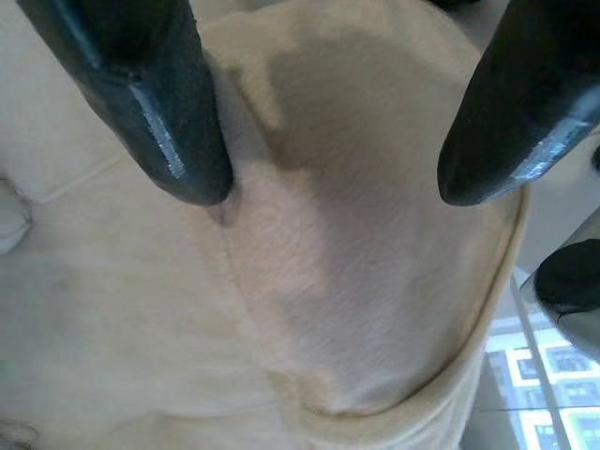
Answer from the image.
**Question:** Is the spot at 324,18 nearer the camera than the spot at 137,140 is? Reply YES or NO.
**Answer:** NO

**Question:** In this picture, how far from the camera is the spot at 258,408, in mm?
**Answer:** 383mm from the camera.

**Question:** Can you see whether the spot at 21,131 or the spot at 408,187 is farther from the camera?
**Answer:** the spot at 21,131

**Question:** Roughly how far is the spot at 258,408 from the spot at 456,152 in the actual scene, in mm?
**Answer:** That's roughly 363mm.

**Question:** the depth at the spot at 192,58, in mm?
**Answer:** Roughly 64mm.

**Question:** the spot at 456,152 further than 62mm from cam
Reply YES or NO.
**Answer:** YES

**Question:** The spot at 408,187 and the spot at 324,18: distance, in mm?
**Answer:** The distance is about 64mm.

